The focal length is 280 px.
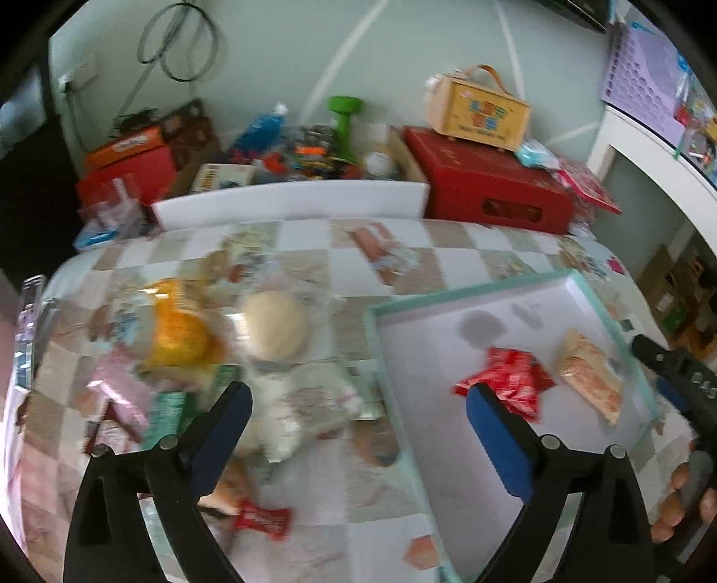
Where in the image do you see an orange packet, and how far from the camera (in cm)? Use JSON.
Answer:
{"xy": [177, 330], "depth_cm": 18.7}

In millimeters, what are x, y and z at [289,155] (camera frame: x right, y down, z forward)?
(-132, -298, 468)

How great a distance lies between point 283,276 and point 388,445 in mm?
161

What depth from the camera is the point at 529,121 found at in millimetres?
485

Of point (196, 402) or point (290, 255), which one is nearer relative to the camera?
point (196, 402)

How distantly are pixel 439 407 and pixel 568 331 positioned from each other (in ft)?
0.556

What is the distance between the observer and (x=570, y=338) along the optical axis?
21.9 centimetres

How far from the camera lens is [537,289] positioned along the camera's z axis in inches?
11.04

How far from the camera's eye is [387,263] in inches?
11.64

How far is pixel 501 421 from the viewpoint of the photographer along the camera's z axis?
78mm

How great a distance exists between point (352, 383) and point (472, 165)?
0.414 m

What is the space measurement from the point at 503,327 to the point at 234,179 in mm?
463

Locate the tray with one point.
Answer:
(596, 305)

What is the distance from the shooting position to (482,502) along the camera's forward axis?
0.155 metres

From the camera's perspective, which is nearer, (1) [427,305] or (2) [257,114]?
(1) [427,305]

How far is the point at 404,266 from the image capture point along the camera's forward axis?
294 millimetres

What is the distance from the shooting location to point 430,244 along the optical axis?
318 millimetres

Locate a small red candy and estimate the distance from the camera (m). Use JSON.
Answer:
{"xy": [262, 520], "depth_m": 0.133}

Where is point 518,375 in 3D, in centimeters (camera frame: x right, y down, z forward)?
(11.2, 4.6, 16.4)

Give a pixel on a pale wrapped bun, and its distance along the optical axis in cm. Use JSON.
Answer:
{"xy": [276, 321], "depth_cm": 20.8}

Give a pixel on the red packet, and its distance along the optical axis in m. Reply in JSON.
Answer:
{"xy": [504, 386], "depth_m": 0.167}

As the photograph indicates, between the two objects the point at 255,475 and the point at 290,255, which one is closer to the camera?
the point at 255,475
